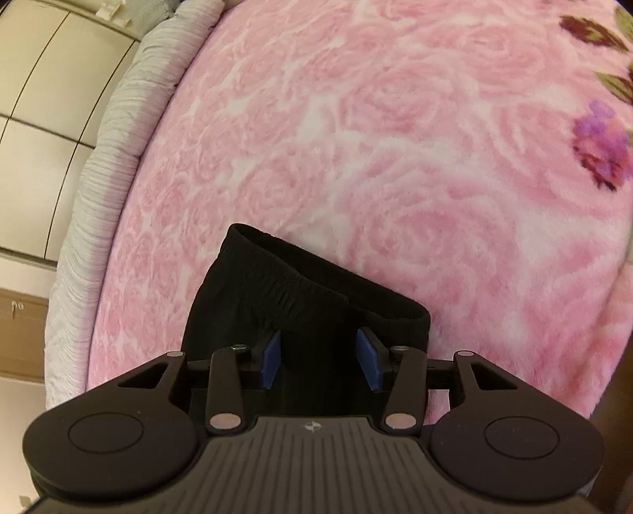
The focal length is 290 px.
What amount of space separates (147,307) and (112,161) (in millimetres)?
443

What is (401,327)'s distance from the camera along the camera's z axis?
0.143 meters

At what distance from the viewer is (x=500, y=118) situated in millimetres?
149

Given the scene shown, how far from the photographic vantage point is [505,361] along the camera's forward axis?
0.130 m

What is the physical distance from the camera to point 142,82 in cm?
55.1

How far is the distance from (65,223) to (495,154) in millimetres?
2386

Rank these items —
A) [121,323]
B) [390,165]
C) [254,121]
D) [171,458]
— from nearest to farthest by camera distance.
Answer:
[171,458] → [390,165] → [254,121] → [121,323]

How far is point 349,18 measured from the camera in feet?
0.906

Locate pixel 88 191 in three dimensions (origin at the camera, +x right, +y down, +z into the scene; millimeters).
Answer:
(-604, -217, 614)

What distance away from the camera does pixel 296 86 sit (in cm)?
30.6

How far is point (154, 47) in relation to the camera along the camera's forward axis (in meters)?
0.539

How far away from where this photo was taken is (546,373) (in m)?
0.114

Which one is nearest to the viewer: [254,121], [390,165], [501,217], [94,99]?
[501,217]

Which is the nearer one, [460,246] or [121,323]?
[460,246]

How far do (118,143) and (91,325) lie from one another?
20.83 inches

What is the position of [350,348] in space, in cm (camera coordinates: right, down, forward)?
(2.0, 4.0, 15.1)

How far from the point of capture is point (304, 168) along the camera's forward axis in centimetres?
26.5

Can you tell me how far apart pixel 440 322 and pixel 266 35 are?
1.744ft

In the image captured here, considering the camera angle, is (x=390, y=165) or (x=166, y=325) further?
(x=166, y=325)

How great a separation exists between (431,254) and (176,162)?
48.1 centimetres

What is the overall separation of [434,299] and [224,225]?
0.247 meters

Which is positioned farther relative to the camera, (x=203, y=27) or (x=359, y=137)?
(x=203, y=27)

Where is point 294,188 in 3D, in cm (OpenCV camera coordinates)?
(-1.6, -7.7, 26.7)
